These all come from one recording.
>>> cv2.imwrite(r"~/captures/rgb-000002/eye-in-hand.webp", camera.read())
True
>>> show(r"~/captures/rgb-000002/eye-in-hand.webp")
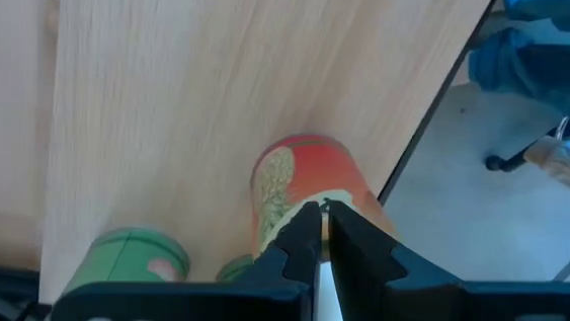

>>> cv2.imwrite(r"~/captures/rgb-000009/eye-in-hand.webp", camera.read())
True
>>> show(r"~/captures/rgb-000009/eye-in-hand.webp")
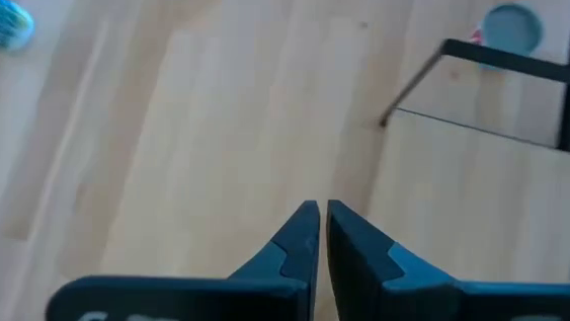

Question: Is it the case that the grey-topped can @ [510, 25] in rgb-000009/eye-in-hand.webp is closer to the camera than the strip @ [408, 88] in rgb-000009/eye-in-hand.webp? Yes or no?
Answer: No

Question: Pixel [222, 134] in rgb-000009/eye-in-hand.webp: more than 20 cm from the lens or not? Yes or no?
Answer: Yes

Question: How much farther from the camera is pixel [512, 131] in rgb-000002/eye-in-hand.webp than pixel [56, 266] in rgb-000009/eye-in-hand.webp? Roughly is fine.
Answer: 72 cm

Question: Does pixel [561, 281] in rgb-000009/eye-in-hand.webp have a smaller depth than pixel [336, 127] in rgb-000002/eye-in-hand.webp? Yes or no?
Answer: No

